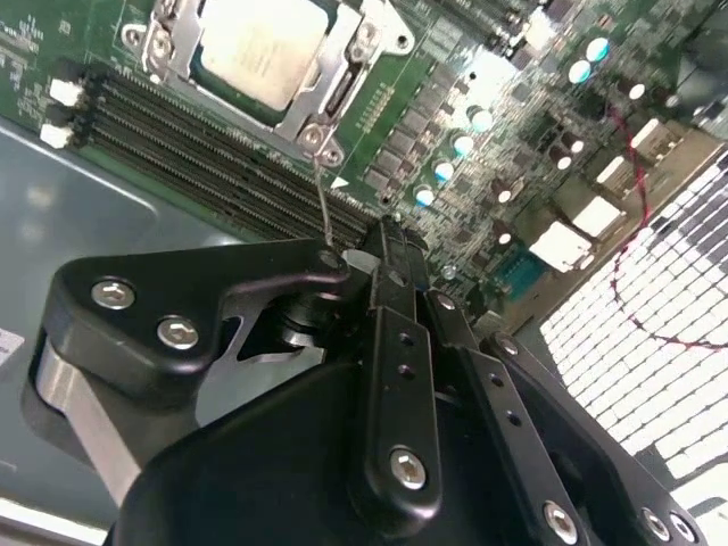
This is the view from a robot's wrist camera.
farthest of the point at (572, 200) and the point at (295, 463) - the point at (572, 200)
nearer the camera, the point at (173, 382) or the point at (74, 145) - the point at (173, 382)
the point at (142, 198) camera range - 8.4 in
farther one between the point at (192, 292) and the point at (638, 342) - the point at (638, 342)
